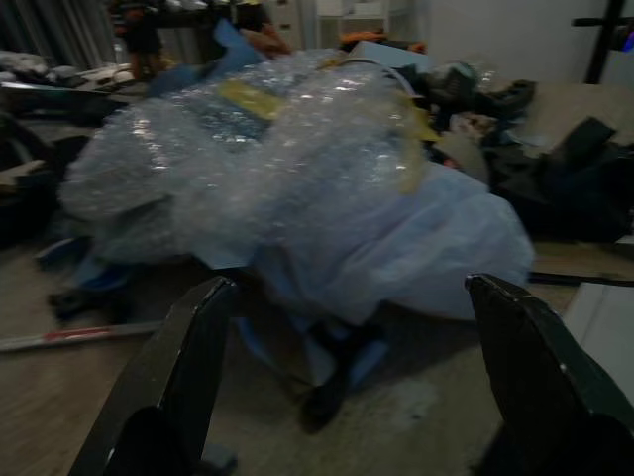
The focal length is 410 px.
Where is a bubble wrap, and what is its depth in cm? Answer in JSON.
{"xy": [183, 173], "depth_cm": 18.8}
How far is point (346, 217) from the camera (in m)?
0.193
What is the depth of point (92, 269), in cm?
28.9
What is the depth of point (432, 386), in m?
0.211
